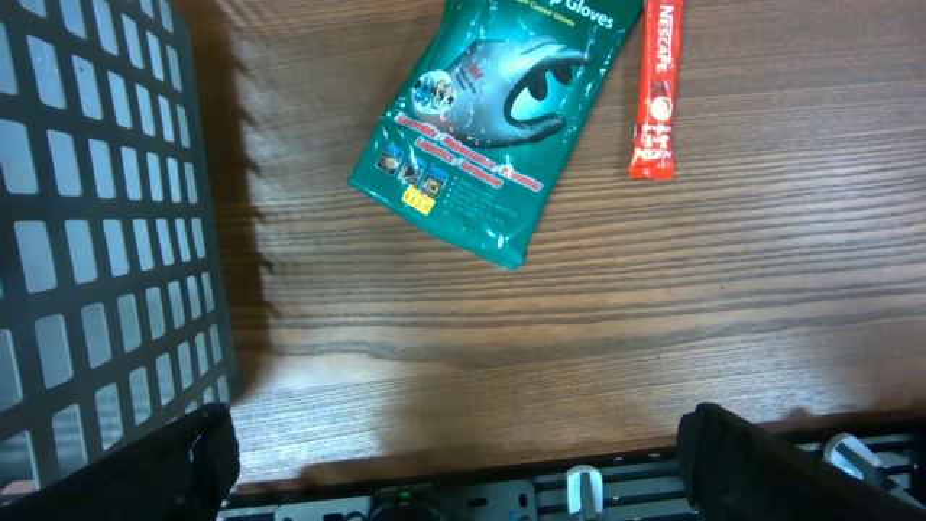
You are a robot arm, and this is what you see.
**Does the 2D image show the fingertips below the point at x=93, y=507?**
no

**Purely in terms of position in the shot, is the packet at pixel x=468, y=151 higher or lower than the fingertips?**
higher

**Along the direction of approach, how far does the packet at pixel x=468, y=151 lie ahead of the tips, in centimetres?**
around 26.5 cm

